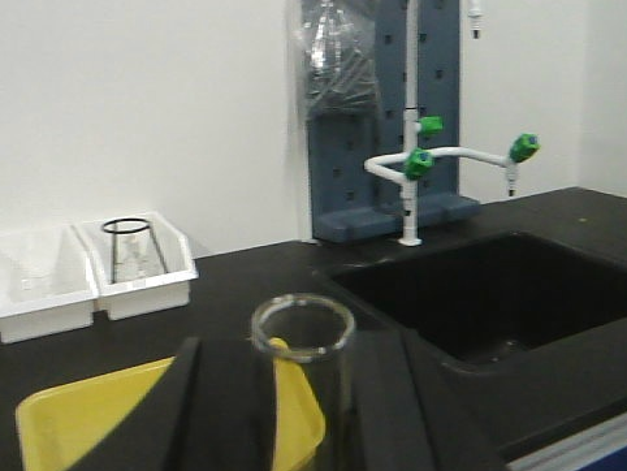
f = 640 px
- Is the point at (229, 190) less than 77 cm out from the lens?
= no
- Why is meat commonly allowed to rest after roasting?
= Resting allows the juices to redistribute, so that less liquid is lost when the meat is carved.
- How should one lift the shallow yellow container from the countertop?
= Grip opposite rims and keep it level
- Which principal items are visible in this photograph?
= Sink, taps, drying rack, plastic bag, white trays, yellow tray
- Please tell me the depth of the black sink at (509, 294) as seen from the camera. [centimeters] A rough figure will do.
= 143
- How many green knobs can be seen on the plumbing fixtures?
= Three
